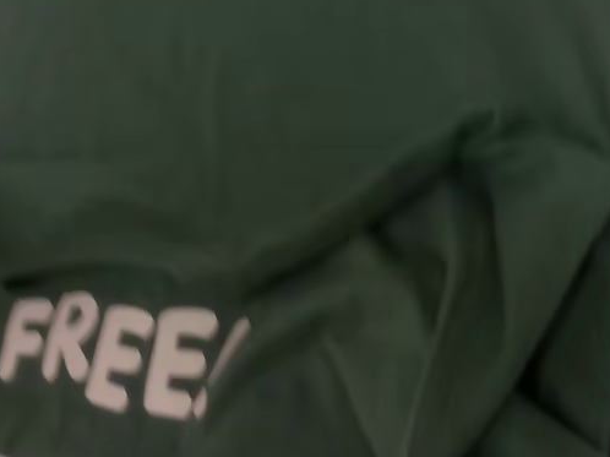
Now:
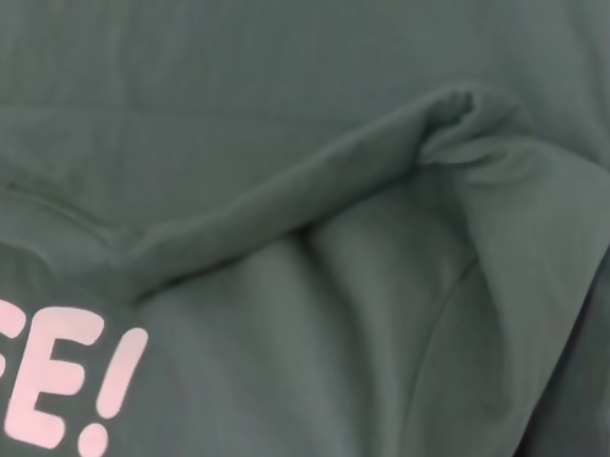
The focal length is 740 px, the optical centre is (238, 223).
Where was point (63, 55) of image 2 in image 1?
[158, 140]
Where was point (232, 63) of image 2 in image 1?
[295, 133]
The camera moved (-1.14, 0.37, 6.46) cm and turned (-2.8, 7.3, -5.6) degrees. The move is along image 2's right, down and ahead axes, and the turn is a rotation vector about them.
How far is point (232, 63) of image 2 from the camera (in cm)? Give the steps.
Match in image 1: (295, 133)
Lens distortion: small
Without the rotation = (295, 133) rotated by (2.8, -7.3, 5.6) degrees = (211, 98)
Disparity in y = 98 - 63 = 35 px
Pixels from centre = 98 - 223 = -125 px
Depth = (focal length × move down - pixels from centre × move ahead) / disparity = (740 × 0.37 - (-125) × 6.46) / 35 = (273.8 - (-807.5)) / 35 = 1081.3 / 35 = 30.9 cm
